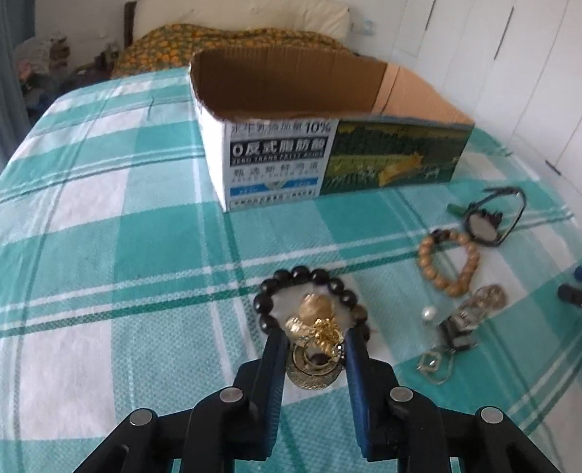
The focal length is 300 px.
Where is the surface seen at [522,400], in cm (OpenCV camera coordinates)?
(16.6, 11.5, 14.4)

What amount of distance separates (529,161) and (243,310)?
2134 mm

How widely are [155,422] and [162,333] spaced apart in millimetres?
110

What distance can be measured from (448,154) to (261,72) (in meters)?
0.25

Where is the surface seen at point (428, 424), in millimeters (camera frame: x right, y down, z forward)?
(32, 44, 55)

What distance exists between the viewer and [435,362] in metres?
0.16

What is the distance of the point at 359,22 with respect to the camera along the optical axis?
214.1 cm

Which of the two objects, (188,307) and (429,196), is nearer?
(188,307)

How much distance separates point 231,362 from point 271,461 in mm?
60

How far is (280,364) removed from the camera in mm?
95

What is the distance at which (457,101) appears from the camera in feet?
6.33

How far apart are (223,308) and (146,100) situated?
15.42 inches

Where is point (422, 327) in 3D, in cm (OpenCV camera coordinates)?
(9.0, 6.2, 18.6)

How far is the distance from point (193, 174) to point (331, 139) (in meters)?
0.13

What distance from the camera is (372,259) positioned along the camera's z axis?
0.23 m

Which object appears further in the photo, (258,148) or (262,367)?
(258,148)

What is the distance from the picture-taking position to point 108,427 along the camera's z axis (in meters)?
0.12

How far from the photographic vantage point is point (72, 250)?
0.19 metres

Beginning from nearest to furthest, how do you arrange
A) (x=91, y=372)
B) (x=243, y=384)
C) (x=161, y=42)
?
(x=243, y=384) → (x=91, y=372) → (x=161, y=42)

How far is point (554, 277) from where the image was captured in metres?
0.24

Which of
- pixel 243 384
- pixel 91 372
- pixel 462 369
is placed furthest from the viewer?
pixel 462 369

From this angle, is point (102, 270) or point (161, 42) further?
point (161, 42)

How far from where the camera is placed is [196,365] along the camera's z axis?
15.2 centimetres
